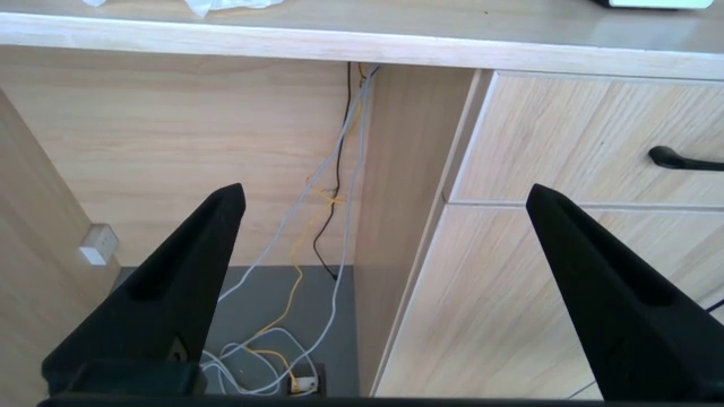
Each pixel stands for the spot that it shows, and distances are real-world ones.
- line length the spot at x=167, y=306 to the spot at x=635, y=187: 16.7 inches
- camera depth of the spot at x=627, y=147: 12.6 inches
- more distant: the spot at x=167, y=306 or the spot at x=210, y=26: the spot at x=210, y=26
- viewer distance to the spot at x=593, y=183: 14.0 inches
